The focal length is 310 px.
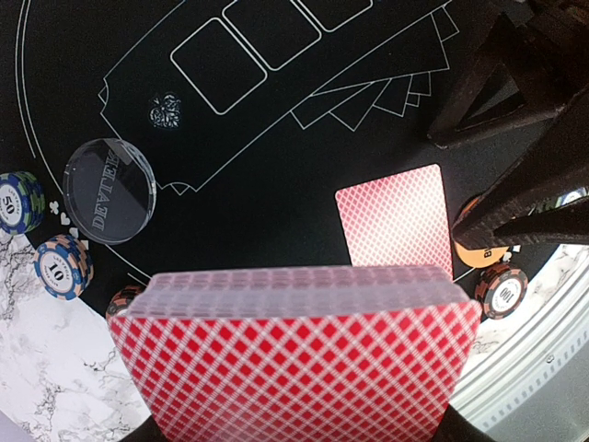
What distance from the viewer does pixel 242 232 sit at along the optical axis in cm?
16.8

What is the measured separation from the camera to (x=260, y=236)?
6.65 inches

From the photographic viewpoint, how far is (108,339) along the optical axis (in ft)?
0.62

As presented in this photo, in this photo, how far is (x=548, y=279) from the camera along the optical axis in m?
0.20

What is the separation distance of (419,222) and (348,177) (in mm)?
50

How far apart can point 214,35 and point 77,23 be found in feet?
0.30

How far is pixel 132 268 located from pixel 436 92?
0.20 metres

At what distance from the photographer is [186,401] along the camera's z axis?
5.0cm

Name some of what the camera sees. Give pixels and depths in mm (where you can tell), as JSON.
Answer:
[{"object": "clear round disc", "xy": [109, 189]}, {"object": "striped chips", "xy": [63, 267], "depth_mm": 150}]

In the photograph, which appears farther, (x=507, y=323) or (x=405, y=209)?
(x=507, y=323)

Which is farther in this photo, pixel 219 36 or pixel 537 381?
pixel 537 381

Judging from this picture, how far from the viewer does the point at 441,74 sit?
0.482ft

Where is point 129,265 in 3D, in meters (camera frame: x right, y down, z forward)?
(-0.105, 0.023, 0.170)

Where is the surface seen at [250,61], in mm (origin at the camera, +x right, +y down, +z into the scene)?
(-25, -84, 141)

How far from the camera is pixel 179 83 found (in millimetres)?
142

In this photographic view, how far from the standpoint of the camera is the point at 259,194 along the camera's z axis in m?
0.16

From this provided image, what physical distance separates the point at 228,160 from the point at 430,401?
0.14 metres

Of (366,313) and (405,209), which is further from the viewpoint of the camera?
(405,209)
